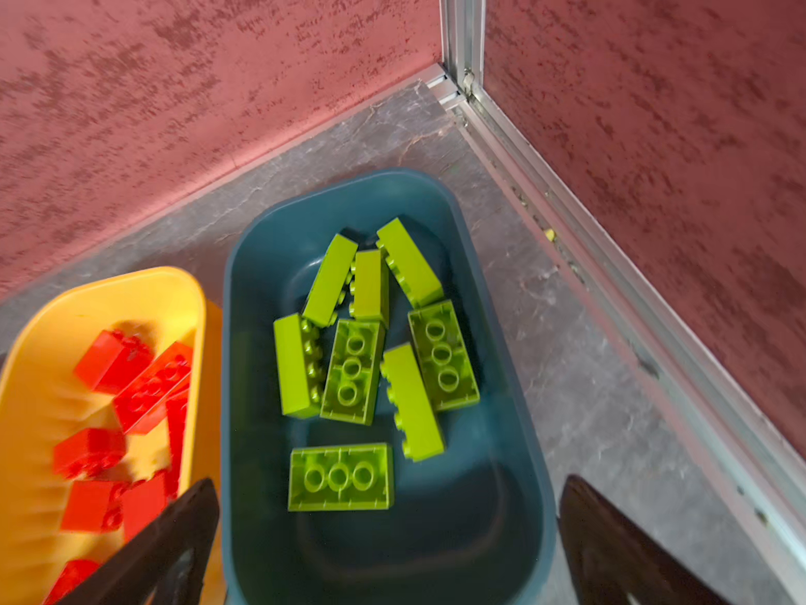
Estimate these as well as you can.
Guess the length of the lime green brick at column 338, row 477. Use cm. 6.8 centimeters.
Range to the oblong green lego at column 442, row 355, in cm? 23.6 centimeters.
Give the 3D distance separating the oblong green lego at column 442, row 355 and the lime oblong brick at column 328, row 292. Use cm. 9.3 centimeters.
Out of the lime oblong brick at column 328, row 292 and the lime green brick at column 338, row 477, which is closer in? The lime green brick.
